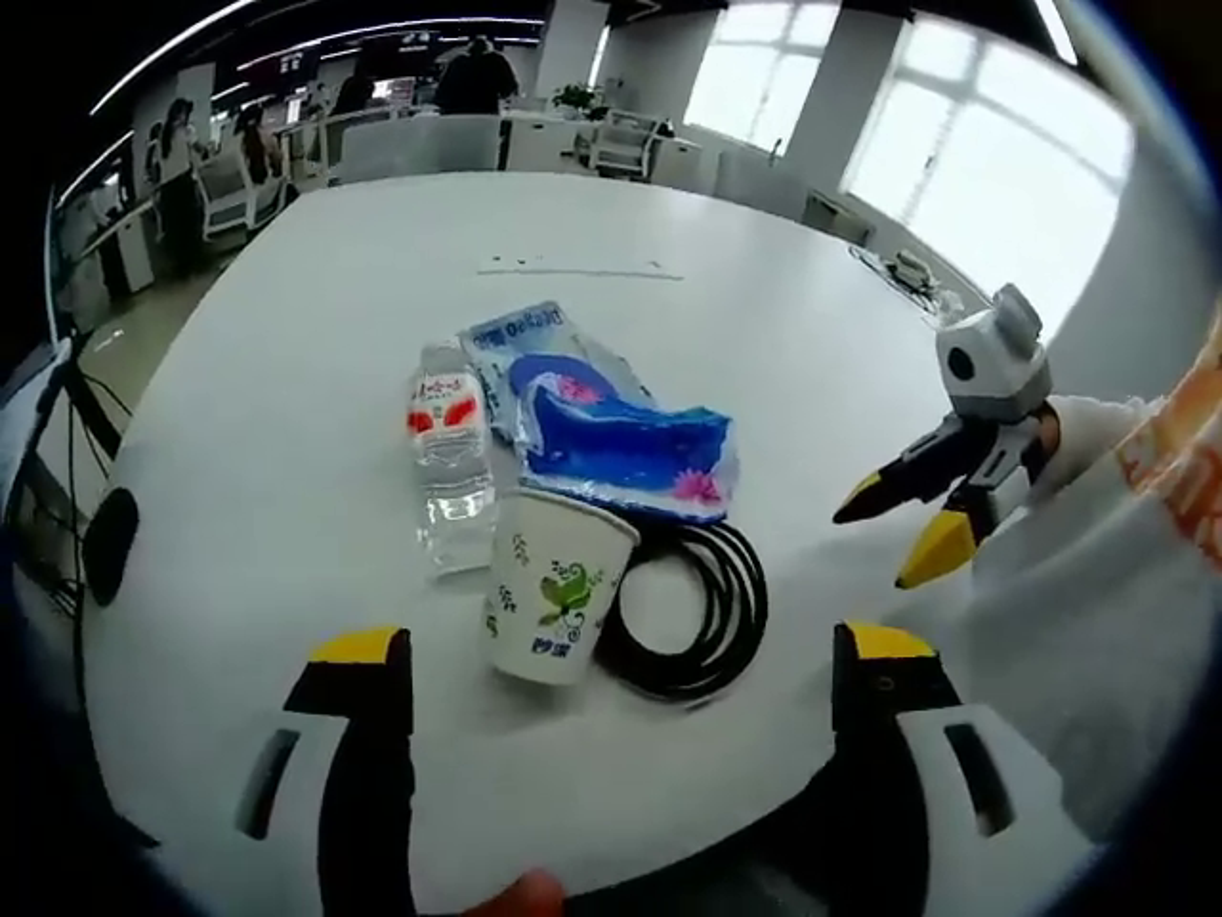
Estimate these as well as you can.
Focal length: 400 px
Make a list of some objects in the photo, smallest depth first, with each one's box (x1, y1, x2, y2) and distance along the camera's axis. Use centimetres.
- white paper cup: [485, 489, 640, 686]; 16.6 cm
- clear plastic bottle: [407, 346, 496, 575]; 21.4 cm
- coiled black cable: [596, 518, 768, 703]; 24.8 cm
- blue tissue pack: [460, 302, 737, 523]; 25.3 cm
- light blue plastic packet: [458, 302, 653, 441]; 33.1 cm
- office chair: [590, 111, 663, 178]; 253.4 cm

